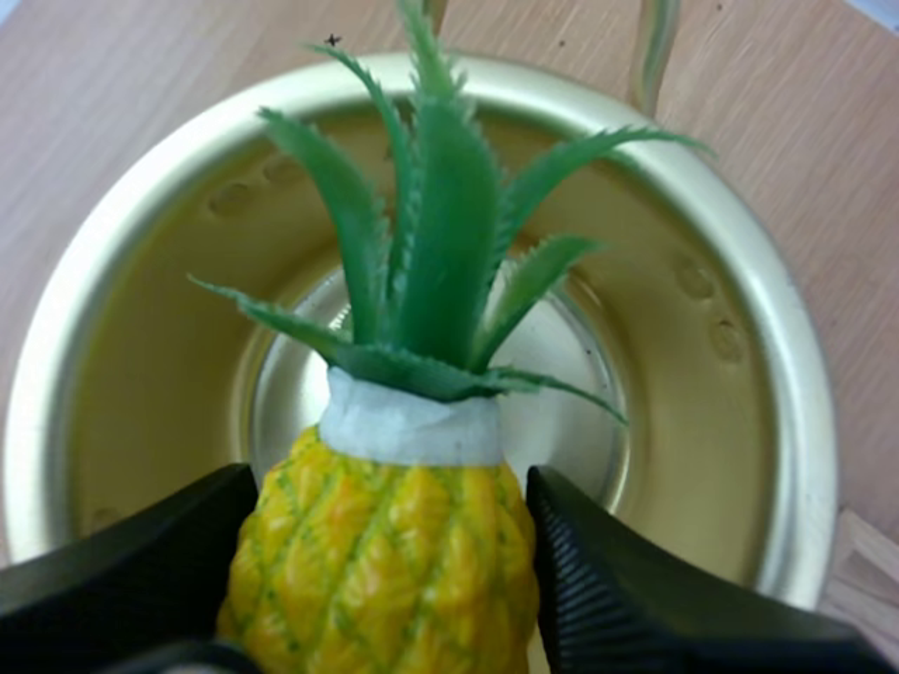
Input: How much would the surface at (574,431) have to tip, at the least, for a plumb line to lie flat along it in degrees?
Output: 88°
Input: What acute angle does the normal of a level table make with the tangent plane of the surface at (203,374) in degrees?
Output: 11°
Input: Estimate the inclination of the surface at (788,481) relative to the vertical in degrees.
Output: 60°
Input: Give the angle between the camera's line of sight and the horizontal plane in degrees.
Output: 82°
